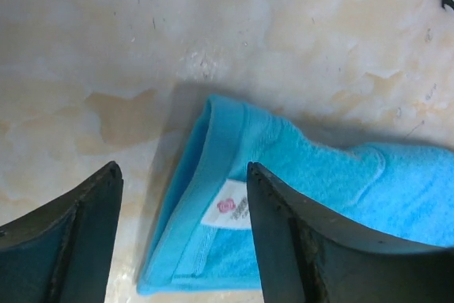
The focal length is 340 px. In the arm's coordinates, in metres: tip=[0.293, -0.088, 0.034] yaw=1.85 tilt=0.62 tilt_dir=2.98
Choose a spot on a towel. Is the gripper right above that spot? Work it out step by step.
Towel: pixel (428, 195)
Going straight down, the gripper lands at: (170, 152)
Error right in the image ≈ 0.176 m
Error up in the image ≈ -0.049 m
Image right, in the arm's axes = (cos(yaw), sin(yaw)) = (cos(1.85), sin(1.85)) = (-0.276, 0.961)
Image up, in the arm's axes = (-sin(yaw), cos(yaw)) = (-0.961, -0.276)
Move = error right * image right + error up * image up = 0.176 * (-0.276, 0.961) + (-0.049) * (-0.961, -0.276) = (-0.001, 0.183) m
Target = tip + move = (0.293, -0.088) + (-0.001, 0.183) = (0.292, 0.095) m
Length of the move = sqrt((-0.001)^2 + 0.183^2) = 0.183 m
Lined up (within 0.02 m)? 0.183 >= 0.02, so no
